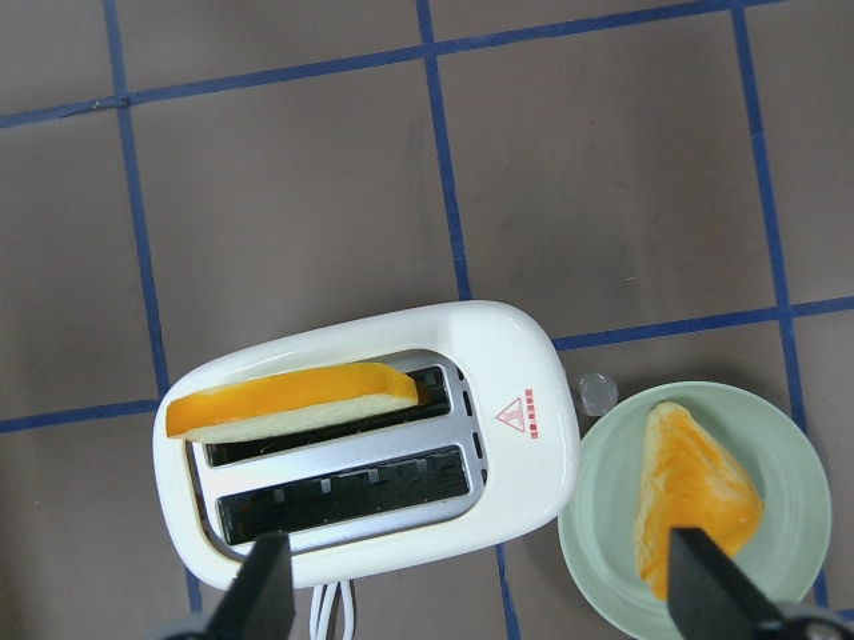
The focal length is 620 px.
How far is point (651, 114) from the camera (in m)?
0.470
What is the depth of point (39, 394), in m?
0.490
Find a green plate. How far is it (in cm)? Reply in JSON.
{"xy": [783, 556], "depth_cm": 46.4}
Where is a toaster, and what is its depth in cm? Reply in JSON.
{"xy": [455, 474], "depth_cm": 34.6}
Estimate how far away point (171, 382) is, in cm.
48.6
